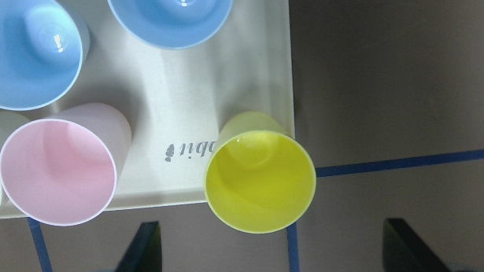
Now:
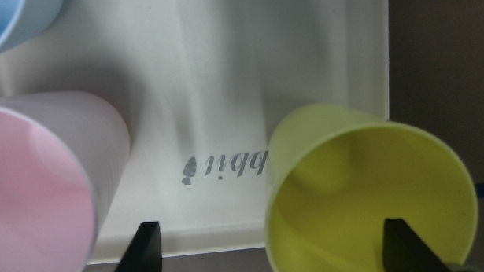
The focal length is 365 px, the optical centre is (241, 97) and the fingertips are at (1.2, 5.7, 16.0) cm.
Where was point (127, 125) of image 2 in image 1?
[129, 124]
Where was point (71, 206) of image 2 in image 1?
[96, 174]
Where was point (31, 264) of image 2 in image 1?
[77, 205]
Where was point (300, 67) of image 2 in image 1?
[239, 89]
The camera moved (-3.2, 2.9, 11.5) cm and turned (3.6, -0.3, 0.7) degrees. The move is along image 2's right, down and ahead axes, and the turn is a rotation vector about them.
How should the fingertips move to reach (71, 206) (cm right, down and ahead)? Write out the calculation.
Match in image 1: (96, 174)
Lens distortion: small
Corrected for the turn = (96, 174) rotated by (-3.6, 0.3, -0.7) degrees = (97, 200)
Shift in x = 97 − 71 = 26 px
Pixels from centre = 97 − 241 = -144 px
Depth = (focal length × move right − pixels from centre × move ahead) ÷ shift = (365 × (-3.2) − (-144) × 11.5) ÷ 26 = (-1168 − (-1656)) ÷ 26 = 488 ÷ 26 = 18.8 cm
Right of the camera = (x − centre x) × depth ÷ focal length = (71 − 241) × 18.8 ÷ 365 = -8.8 cm
Down from the camera = (y − centre y) × depth ÷ focal length = (206 − 97) × 18.8 ÷ 365 = 5.6 cm
From the fingertips = (right, down, depth) − fingertips = (-8.8, 5.6, 18.8) − (1.2, 5.7, 16.0) = (-10.0, -0.1, 2.8) cm
Between the fingers? no
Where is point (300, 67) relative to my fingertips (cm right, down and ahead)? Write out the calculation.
Match in image 1: (239, 89)
Lens distortion: small
Corrected for the turn = (239, 89) rotated by (-3.6, 0.3, -0.7) degrees = (241, 112)
Shift in x = 241 − 300 = -59 px
Pixels from centre = 241 − 241 = 0 px
Depth = (focal length × move right − pixels from centre × move ahead) ÷ shift = (365 × (-3.2) − 0 × 11.5) ÷ (-59) = (-1168 − 0) ÷ (-59) = -1168 ÷ (-59) = 19.8 cm
Right of the camera = (x − centre x) × depth ÷ focal length = (300 − 241) × 19.8 ÷ 365 = 3.2 cm
Down from the camera = (y − centre y) × depth ÷ focal length = (67 − 97) × 19.8 ÷ 365 = -1.6 cm
From the fingertips = (right, down, depth) − fingertips = (3.2, -1.6, 19.8) − (1.2, 5.7, 16.0) = (2.0, -7.3, 3.8) cm
Between the fingers? no
